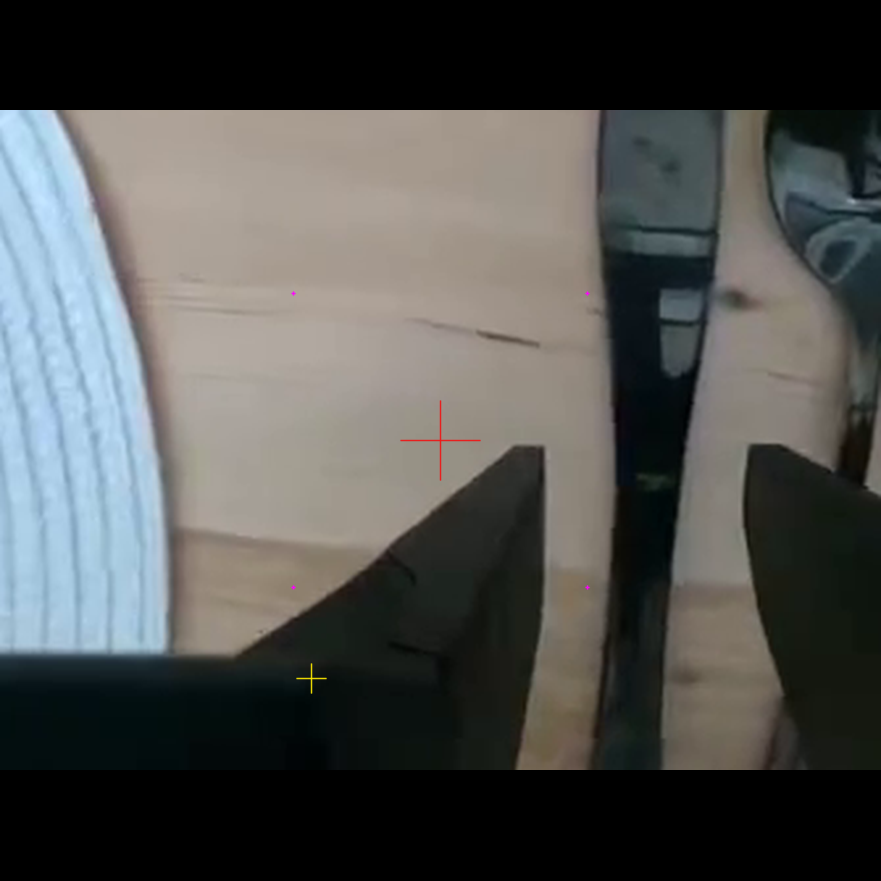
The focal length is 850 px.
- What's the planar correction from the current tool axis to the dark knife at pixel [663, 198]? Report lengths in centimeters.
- Just 0.6 cm to the right and 2.7 cm up.
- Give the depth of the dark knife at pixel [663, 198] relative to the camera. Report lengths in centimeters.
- About 14.1 cm.
